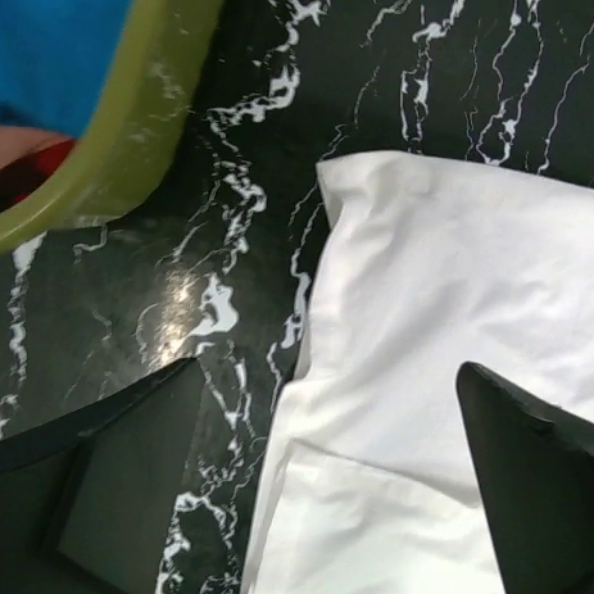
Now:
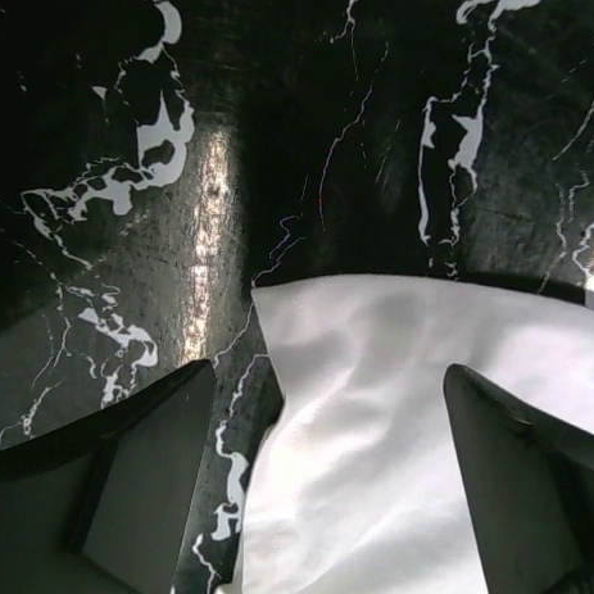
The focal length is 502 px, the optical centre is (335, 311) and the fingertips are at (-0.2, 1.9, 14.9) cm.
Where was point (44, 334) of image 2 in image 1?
[201, 190]
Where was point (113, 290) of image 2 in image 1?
[247, 163]
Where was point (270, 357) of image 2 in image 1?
[325, 203]
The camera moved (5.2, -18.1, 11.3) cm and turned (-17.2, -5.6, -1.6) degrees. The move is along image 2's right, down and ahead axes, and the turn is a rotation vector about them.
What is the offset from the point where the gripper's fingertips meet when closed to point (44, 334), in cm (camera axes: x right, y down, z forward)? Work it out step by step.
In image 1: (201, 190)
Lens distortion: small
Without the rotation = (201, 190) rotated by (17.2, 5.6, 1.6) degrees = (245, 14)
Disparity in y = 14 − 334 = -320 px
Pixels from centre = 14 − 311 = -297 px
Depth = (focal length × move down − pixels from centre × move ahead) / disparity = (502 × (-18.1) − (-297) × 11.3) / (-320) = (-9086.2 − (-3356.1)) / (-320) = -5730.1 / (-320) = 17.9 cm
Right of the camera = (x − centre x) × depth / focal length = (44 − 335) × 17.9 / 502 = -10.4 cm
Down from the camera = (y − centre y) × depth / focal length = (334 − 311) × 17.9 / 502 = 0.8 cm
From the fingertips = (right, down, depth) − fingertips = (-10.4, 0.8, 17.9) − (-0.2, 1.9, 14.9) = (-10.2, -1.1, 3.0) cm
If I closed now, would that point be between the fingertips? no
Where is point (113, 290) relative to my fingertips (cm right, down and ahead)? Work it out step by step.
In image 1: (247, 163)
Lens distortion: small
Without the rotation = (247, 163) rotated by (17.2, 5.6, 1.6) degrees = (295, -22)
Disparity in y = -22 − 290 = -312 px
Pixels from centre = -22 − 311 = -333 px
Depth = (focal length × move down − pixels from centre × move ahead) / disparity = (502 × (-18.1) − (-333) × 11.3) / (-312) = (-9086.2 − (-3762.9)) / (-312) = -5323.3 / (-312) = 17.1 cm
Right of the camera = (x − centre x) × depth / focal length = (113 − 335) × 17.1 / 502 = -7.6 cm
Down from the camera = (y − centre y) × depth / focal length = (290 − 311) × 17.1 / 502 = -0.7 cm
From the fingertips = (right, down, depth) − fingertips = (-7.6, -0.7, 17.1) − (-0.2, 1.9, 14.9) = (-7.4, -2.6, 2.2) cm
If I closed now, would that point be between the fingertips? no
